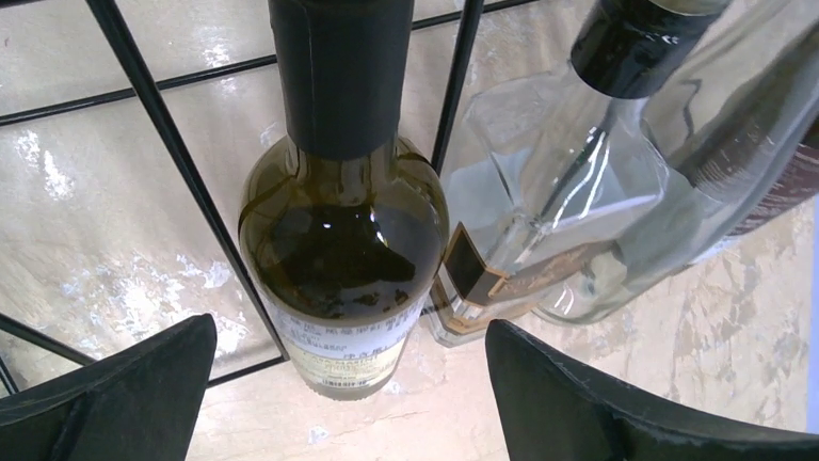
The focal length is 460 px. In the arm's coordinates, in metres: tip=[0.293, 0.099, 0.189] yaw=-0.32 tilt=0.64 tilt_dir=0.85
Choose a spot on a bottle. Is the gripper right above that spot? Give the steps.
Bottle: pixel (342, 221)
Spot straight below the gripper: (349, 324)
Offset right in the image ≈ -0.004 m
Offset up in the image ≈ 0.037 m
Image right, in the arm's axes = (cos(yaw), sin(yaw)) = (cos(-0.32), sin(-0.32)) = (0.949, -0.315)
Image up, in the arm's axes = (-sin(yaw), cos(yaw)) = (0.315, 0.949)
Move = offset right × image right + offset up × image up = -0.004 × (0.949, -0.315) + 0.037 × (0.315, 0.949) = (0.008, 0.036) m
Target = tip + move = (0.293, 0.099) + (0.008, 0.036) = (0.301, 0.135) m
Distance to move = √(0.008² + 0.036²) = 0.037 m
Lined up (within 0.02 m)? 0.037 ≥ 0.02, so no
